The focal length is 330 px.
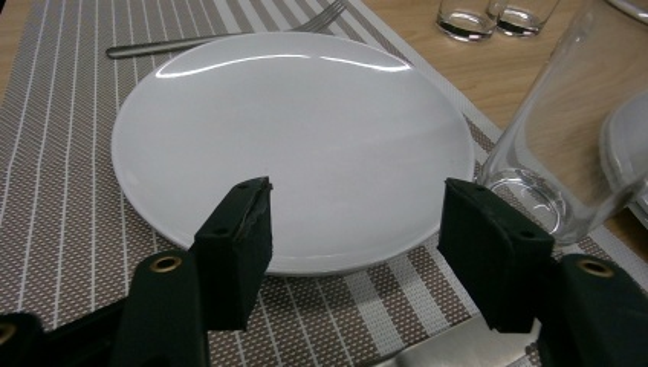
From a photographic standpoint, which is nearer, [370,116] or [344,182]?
[344,182]

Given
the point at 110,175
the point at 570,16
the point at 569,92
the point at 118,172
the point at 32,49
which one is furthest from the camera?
the point at 570,16

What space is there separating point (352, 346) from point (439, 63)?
0.24 m

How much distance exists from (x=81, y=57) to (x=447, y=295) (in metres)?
0.29

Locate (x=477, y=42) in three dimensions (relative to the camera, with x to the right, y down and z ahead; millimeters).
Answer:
(146, -137, 317)

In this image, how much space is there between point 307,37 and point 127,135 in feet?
0.49

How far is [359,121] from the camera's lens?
0.714 ft

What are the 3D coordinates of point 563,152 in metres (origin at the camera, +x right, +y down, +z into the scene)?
(0.097, -0.013, 0.134)

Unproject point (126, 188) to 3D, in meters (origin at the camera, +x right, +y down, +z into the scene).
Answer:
(-0.090, 0.002, 0.150)

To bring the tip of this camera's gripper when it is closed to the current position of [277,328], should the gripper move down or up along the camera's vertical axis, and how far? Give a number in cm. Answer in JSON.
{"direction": "down", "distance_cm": 5.1}

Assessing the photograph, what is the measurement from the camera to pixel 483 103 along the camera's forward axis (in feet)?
0.83

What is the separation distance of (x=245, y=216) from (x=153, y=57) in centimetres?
23.7

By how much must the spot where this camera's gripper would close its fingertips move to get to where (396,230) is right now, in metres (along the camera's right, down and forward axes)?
(0.024, 0.014, 0.042)

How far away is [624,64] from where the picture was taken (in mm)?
110

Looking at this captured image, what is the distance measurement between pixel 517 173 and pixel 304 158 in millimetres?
108

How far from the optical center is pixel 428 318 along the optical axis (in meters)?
0.14

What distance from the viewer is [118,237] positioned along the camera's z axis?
15.5cm

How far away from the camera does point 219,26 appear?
29.3cm

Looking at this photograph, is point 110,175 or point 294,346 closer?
point 294,346

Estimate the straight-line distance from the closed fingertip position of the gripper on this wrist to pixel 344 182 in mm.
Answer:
70

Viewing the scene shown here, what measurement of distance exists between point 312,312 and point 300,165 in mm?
81

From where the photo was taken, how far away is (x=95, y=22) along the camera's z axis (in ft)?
0.91

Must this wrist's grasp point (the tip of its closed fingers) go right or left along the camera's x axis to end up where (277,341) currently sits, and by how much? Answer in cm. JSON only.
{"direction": "left", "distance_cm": 2.9}

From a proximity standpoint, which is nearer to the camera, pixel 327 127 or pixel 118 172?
pixel 118 172

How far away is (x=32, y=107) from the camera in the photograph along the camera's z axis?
0.21m

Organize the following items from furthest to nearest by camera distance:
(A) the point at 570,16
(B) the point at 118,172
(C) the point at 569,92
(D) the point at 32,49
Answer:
(A) the point at 570,16 > (D) the point at 32,49 > (B) the point at 118,172 > (C) the point at 569,92

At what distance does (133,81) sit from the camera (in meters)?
0.23
